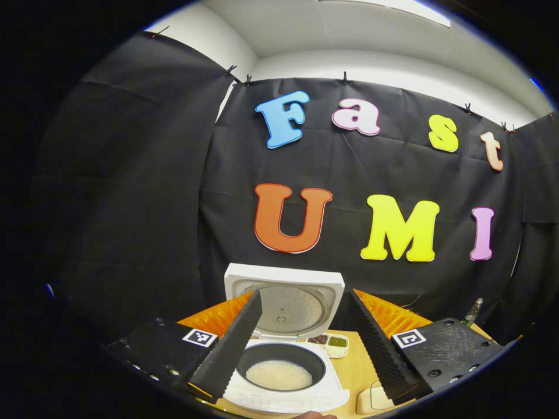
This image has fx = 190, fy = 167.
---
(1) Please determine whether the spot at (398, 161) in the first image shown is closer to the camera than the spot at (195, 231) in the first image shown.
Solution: yep
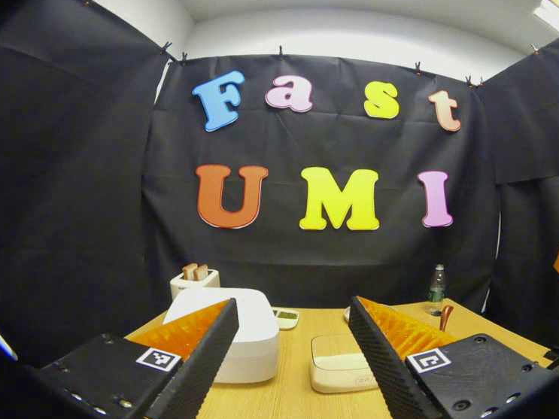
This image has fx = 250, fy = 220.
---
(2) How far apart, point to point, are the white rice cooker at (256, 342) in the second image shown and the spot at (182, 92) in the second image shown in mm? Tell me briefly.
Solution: Approximately 1327 mm.
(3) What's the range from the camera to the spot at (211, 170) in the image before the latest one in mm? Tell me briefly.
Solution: Looks like 896 mm.
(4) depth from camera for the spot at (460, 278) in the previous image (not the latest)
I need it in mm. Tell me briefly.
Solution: About 491 mm from the camera.
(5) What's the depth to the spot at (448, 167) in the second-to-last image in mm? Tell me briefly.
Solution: Around 593 mm.
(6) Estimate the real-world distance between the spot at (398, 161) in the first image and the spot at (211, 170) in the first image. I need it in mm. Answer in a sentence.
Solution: It's about 901 mm.
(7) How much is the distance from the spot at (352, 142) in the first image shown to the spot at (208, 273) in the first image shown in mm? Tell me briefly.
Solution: Roughly 992 mm.
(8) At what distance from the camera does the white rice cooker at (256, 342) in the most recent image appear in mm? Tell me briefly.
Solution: Looks like 367 mm.
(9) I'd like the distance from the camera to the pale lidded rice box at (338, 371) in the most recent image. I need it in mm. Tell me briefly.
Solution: Approximately 356 mm.
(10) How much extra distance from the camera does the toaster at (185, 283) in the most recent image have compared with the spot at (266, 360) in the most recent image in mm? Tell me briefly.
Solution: by 320 mm
